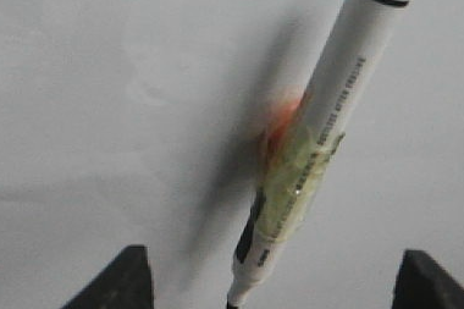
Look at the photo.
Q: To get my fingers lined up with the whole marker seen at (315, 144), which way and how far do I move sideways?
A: right: 12 millimeters
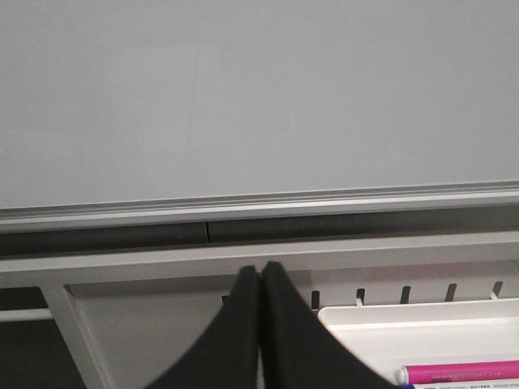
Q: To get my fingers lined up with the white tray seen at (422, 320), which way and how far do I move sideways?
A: right: 152 millimeters
